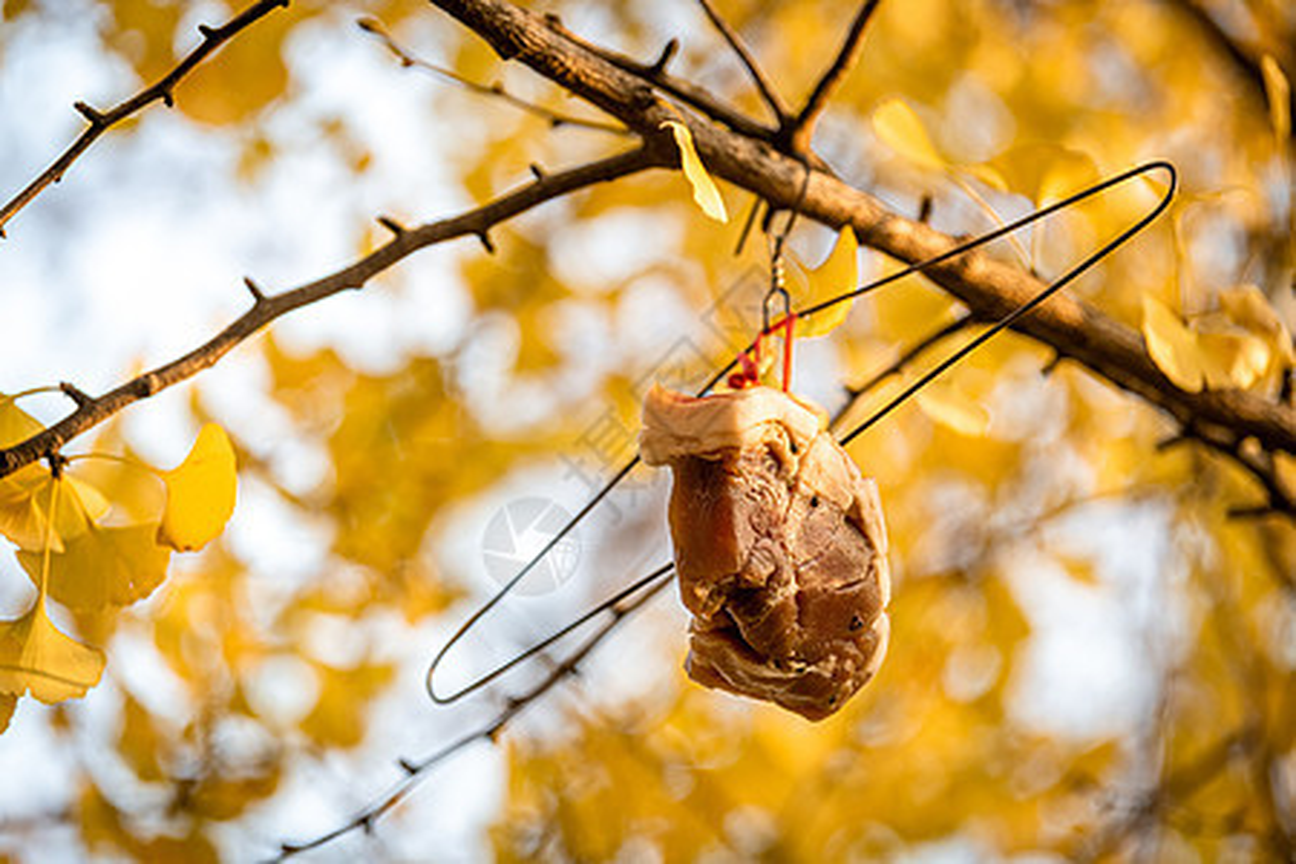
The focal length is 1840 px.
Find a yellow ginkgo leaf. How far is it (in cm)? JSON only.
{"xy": [102, 565], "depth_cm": 76.0}
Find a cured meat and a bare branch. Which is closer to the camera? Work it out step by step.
Cured meat: pixel (773, 548), depth ≈ 71.9 cm
Bare branch: pixel (482, 87), depth ≈ 91.1 cm
Depths: 71.9 < 91.1
Closer to the camera: cured meat
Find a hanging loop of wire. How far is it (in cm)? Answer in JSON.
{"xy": [848, 439], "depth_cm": 80.1}
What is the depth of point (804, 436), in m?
0.742
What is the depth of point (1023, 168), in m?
0.913
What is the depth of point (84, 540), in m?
0.762
